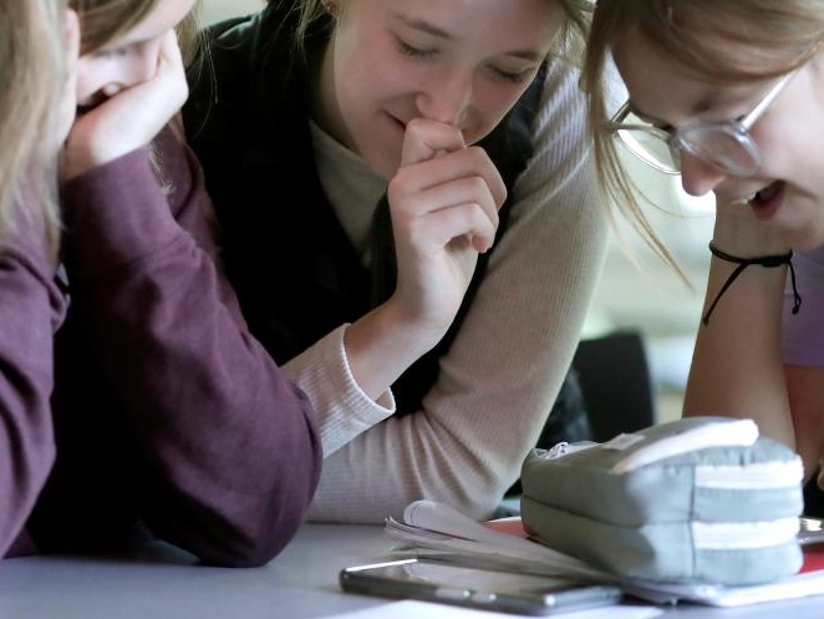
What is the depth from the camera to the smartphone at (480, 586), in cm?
208.2
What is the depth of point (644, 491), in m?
2.047
